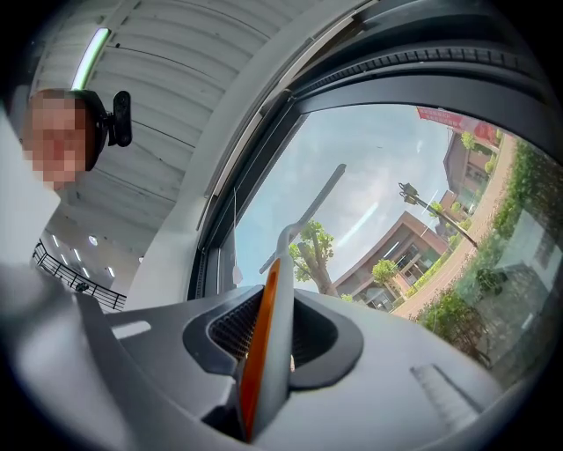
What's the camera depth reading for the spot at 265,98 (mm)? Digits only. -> 485
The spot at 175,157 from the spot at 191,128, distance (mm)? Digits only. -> 361
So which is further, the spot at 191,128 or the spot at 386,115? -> spot at 191,128
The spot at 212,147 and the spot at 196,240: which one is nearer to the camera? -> spot at 196,240
